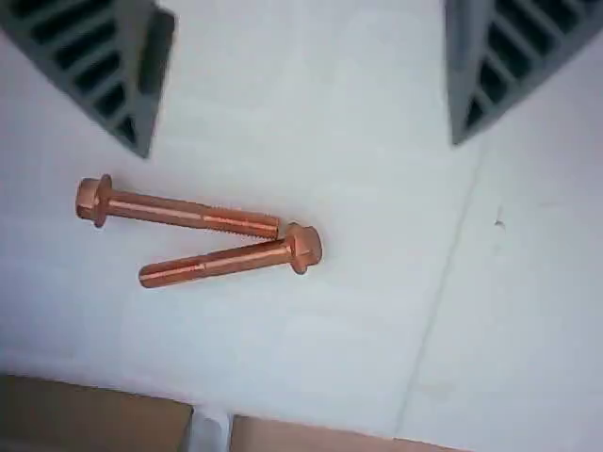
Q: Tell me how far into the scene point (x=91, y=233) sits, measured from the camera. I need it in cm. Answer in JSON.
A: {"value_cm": 14.8}
